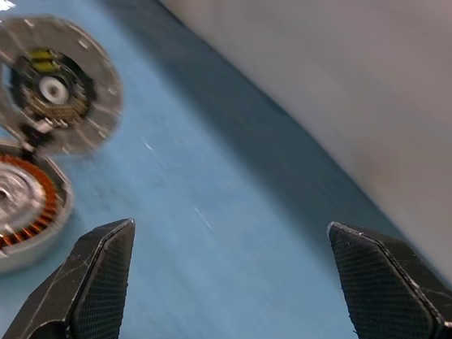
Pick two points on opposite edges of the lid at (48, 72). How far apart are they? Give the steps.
Physical size ≈ 8.8 cm
Edge pixels: (48, 16), (48, 151)
Size in the image = 151 - 16 = 135 px
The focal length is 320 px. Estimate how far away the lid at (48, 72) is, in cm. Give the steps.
Distance = focal length · physical size / size in the image = 320 · 8.8 / 135 = 20.9 cm
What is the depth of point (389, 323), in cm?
7.2
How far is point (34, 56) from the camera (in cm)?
20.2
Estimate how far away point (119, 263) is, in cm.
9.0
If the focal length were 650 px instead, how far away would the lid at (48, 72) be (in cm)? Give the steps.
Distance = focal length · physical size / size in the image = 650 · 8.8 / 135 = 42.4 cm
